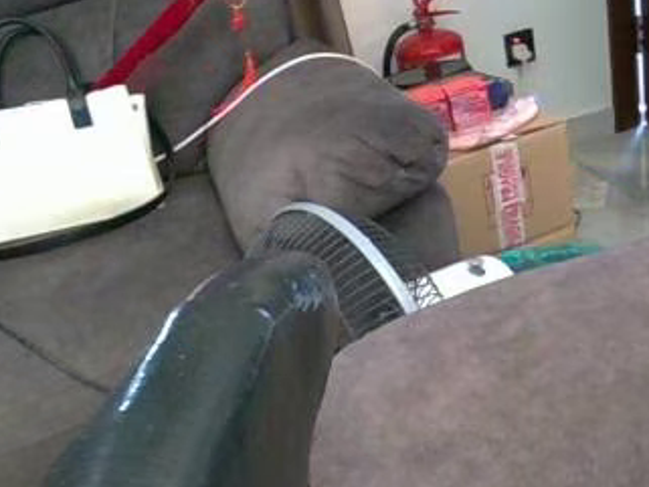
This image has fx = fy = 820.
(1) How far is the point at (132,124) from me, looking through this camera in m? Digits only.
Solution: 1.252
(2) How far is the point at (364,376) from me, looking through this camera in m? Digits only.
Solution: 0.527
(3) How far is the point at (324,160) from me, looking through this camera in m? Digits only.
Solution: 0.967
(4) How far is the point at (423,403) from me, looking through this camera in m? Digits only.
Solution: 0.487
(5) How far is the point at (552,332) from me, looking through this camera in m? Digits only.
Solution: 0.505
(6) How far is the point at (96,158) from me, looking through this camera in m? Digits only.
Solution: 1.241
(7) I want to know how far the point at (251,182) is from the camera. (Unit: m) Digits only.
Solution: 1.023
